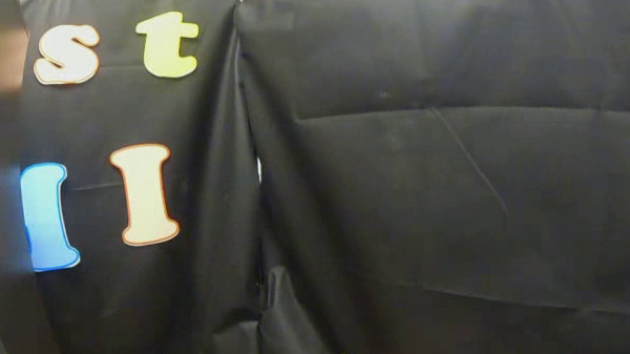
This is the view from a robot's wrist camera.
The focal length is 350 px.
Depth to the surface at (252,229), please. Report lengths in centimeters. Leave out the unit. 85.5
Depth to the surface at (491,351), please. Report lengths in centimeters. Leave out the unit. 44.1
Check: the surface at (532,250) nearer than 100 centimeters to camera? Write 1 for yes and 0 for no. 1
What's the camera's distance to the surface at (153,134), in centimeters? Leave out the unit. 79.7
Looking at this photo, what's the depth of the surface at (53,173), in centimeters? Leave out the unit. 60.4
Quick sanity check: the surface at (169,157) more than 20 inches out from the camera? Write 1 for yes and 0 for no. 1
